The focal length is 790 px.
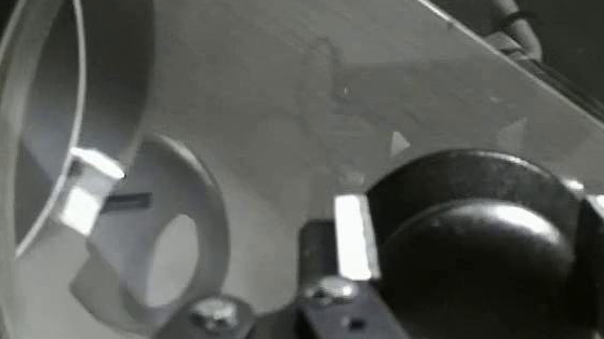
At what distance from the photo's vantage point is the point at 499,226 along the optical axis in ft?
0.503

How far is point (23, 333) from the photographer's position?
222 millimetres

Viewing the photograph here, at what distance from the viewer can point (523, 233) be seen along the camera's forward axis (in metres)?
0.153

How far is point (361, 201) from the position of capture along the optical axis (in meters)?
0.159

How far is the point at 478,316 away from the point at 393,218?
26 millimetres

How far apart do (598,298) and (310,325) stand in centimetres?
7.0

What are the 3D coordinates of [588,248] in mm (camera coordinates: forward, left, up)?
(163, -59, -16)

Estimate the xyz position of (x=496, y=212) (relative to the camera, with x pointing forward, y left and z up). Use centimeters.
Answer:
(15.5, -3.8, -0.8)

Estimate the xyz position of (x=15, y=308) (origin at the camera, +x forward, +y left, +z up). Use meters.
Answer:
(0.221, 0.078, -0.038)

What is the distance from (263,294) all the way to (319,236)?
3.27 inches

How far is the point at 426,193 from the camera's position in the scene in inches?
6.46

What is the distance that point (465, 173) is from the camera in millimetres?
166

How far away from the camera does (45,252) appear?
0.738 ft

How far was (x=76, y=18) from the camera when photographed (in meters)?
0.213

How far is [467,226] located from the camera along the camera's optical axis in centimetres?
15.4
